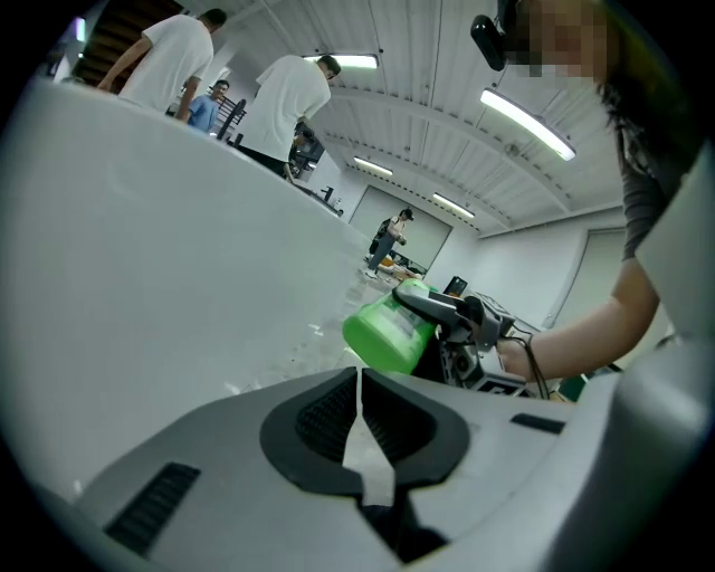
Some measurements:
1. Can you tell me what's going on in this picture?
A fisheye view of a bright white room shows a person's arm by a mechanical gripper that holds a green object, with several other people standing in the background.
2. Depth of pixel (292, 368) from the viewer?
0.61 m
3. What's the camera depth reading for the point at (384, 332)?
0.16 m
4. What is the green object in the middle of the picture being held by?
A dark mechanical gripper
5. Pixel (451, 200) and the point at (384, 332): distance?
5.43 m
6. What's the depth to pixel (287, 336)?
0.56 m
